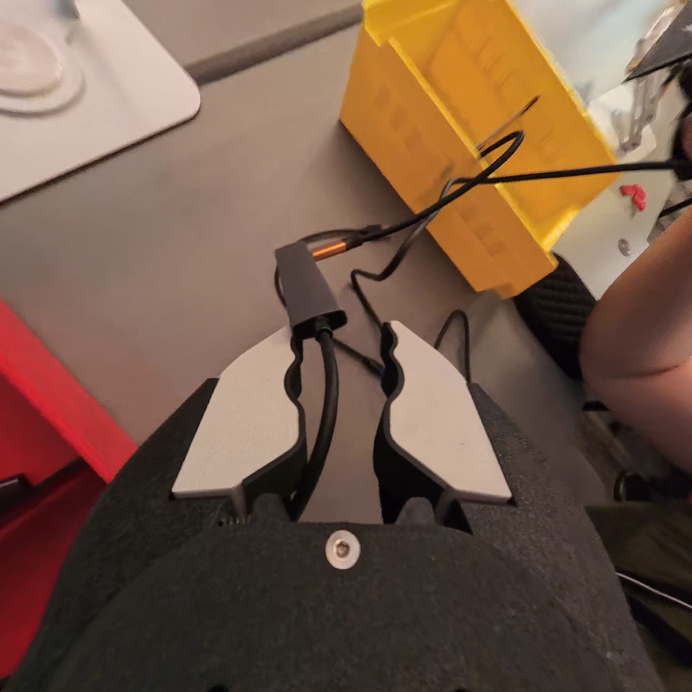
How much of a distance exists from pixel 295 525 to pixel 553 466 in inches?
16.88

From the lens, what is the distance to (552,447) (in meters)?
0.370

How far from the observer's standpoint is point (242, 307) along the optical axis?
25.9cm

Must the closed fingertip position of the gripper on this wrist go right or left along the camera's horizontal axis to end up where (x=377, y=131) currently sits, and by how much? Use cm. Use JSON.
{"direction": "right", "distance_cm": 3.5}

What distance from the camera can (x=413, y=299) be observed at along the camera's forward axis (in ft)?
1.082

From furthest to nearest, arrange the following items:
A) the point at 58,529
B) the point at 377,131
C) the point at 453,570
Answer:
1. the point at 377,131
2. the point at 58,529
3. the point at 453,570

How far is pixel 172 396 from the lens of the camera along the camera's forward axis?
0.227 m

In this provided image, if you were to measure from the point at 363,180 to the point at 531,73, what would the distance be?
238 mm

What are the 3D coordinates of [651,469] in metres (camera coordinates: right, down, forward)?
(1.654, 0.669, 1.574)

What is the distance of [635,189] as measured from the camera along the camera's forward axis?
24.72 inches

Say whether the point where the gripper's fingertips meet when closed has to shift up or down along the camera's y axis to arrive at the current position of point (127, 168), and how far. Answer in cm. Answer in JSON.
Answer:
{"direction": "up", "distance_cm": 14.0}

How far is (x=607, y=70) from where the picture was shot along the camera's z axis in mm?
680

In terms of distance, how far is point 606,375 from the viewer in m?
0.355

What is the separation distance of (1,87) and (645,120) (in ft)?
3.482

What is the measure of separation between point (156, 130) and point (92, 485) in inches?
11.34

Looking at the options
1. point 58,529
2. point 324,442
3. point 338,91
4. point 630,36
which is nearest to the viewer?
point 324,442

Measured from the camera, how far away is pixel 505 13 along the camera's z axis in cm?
32.5

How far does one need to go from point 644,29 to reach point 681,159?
1.114m

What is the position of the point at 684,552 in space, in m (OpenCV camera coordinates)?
(0.352, 0.214, 0.301)

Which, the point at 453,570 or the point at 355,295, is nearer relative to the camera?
the point at 453,570

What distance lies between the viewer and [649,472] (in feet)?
5.128

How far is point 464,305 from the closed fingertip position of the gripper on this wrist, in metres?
0.261

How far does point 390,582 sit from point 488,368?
350mm

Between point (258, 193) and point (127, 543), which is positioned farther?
point (258, 193)

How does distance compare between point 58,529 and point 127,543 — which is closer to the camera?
point 127,543

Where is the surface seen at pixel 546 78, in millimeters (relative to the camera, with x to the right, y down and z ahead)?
(233, -312, 338)

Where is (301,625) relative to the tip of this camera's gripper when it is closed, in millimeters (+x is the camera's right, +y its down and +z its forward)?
(-5, 48, -103)
